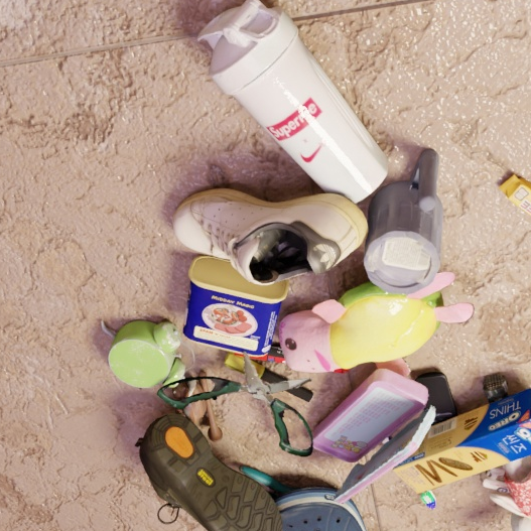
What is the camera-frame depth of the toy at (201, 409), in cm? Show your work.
Edges: (185, 384), (221, 438)
True span parallel to the image plane ≈ 8.6 cm
Span in pixels = √((221 - 185)² + (438 - 384)²) = 65 px
Focal length ≈ 920 px
Distance = focal length · true span / span in pixels = 920 · 8.6 / 65 = 121.7 cm
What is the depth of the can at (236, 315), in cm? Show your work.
Edges: (188, 270), (285, 299)
True span parallel to the image plane ≈ 12.0 cm
Span in pixels = √((285 - 188)² + (299 - 270)²) = 101 px
Distance = focal length · true span / span in pixels = 920 · 12.0 / 101 = 109.3 cm
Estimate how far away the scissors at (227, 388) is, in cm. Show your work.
Edges: (157, 390), (313, 451)
True span parallel to the image plane ≈ 21.3 cm
Span in pixels = √((313 - 157)² + (451 - 390)²) = 168 px
Distance = focal length · true span / span in pixels = 920 · 21.3 / 168 = 116.6 cm
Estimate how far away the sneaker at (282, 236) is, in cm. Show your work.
Edges: (173, 228), (366, 237)
True span parallel to the image plane ≈ 20.6 cm
Span in pixels = √((366 - 173)² + (237 - 228)²) = 193 px
Distance = focal length · true span / span in pixels = 920 · 20.6 / 193 = 98.2 cm
